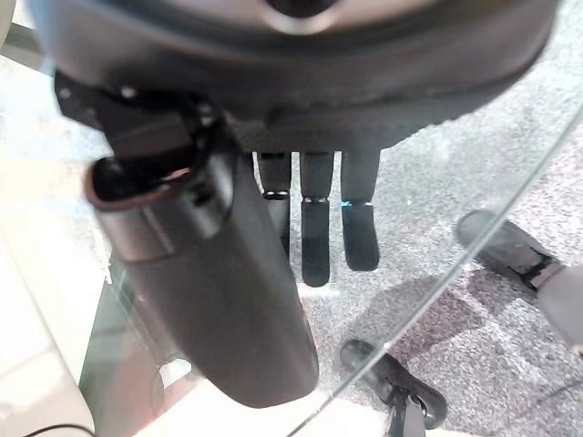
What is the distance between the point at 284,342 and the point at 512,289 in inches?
21.61

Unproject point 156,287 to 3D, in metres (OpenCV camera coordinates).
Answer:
(-0.032, 0.015, 0.067)

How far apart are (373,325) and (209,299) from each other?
1.841 ft

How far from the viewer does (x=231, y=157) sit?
0.212 feet

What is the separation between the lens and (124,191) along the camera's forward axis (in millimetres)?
60

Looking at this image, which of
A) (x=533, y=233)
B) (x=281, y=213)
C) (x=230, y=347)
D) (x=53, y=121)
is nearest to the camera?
(x=230, y=347)

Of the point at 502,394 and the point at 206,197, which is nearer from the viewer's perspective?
the point at 206,197

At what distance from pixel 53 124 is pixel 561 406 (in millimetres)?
853

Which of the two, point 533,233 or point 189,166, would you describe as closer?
point 189,166

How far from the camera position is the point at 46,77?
0.319 meters

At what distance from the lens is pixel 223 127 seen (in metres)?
0.062

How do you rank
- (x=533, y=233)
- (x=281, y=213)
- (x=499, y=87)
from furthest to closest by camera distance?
1. (x=533, y=233)
2. (x=281, y=213)
3. (x=499, y=87)

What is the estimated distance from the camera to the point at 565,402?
45.0 cm

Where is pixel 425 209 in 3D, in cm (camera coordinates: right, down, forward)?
(25.6, -3.1, 52.0)

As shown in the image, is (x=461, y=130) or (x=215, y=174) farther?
(x=461, y=130)

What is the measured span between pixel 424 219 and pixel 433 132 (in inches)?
6.31

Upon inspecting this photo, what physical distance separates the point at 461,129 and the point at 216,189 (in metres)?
0.559

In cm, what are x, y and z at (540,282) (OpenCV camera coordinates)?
(37.8, 8.5, 41.4)

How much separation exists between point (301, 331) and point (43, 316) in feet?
1.217

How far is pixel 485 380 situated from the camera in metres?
0.494

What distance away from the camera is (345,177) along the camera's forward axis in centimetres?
12.7

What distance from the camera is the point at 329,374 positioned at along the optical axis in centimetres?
60.3

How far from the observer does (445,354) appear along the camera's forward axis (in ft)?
1.691
